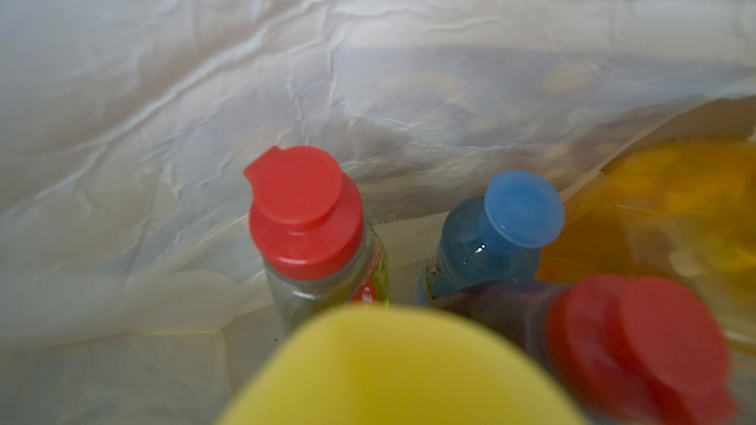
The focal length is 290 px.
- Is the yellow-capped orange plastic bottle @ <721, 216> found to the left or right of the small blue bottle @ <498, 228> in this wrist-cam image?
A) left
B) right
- B
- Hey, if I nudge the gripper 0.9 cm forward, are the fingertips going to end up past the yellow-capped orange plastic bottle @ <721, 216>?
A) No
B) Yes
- A
